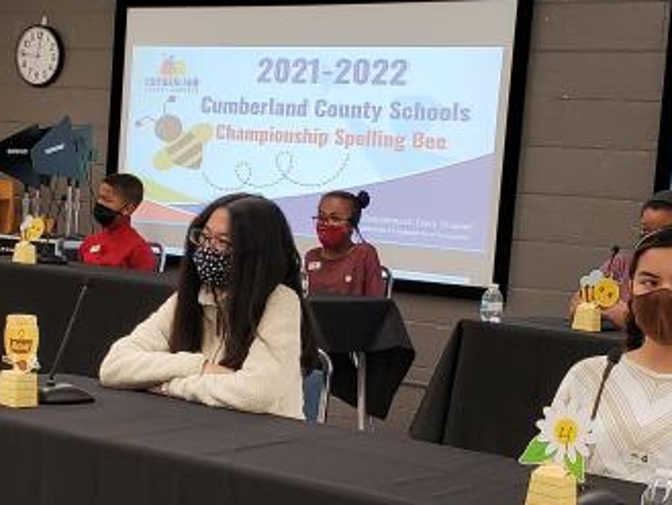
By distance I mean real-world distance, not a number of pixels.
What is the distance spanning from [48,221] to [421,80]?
2.06 meters

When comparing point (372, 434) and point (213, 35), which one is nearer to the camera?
point (372, 434)

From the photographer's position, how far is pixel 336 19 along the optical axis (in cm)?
707

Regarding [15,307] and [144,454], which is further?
[15,307]

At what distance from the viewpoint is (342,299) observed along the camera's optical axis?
5390 millimetres

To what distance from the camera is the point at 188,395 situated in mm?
3027

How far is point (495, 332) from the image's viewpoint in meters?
4.76

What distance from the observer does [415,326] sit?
6.81 metres

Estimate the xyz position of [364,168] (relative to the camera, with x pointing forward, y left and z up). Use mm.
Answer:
(7042, -135, 406)

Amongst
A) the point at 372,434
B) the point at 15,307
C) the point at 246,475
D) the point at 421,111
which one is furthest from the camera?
the point at 421,111

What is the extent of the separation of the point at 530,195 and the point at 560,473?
446 cm

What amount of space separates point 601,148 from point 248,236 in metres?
3.52

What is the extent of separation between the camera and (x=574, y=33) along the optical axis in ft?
21.0

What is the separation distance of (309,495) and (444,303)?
453 centimetres

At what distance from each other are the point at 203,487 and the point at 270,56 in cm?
509

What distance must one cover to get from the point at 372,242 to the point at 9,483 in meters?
4.47

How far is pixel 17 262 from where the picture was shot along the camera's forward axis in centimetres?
578

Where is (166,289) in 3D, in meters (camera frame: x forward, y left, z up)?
(5.19, 0.61, -0.13)

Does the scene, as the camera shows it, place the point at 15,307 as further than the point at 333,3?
No

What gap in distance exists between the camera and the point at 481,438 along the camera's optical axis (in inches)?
189

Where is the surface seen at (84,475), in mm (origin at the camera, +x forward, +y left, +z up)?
(2522, 442, -392)

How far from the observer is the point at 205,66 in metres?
7.44

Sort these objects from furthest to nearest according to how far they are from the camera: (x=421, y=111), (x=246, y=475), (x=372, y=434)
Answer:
(x=421, y=111), (x=372, y=434), (x=246, y=475)
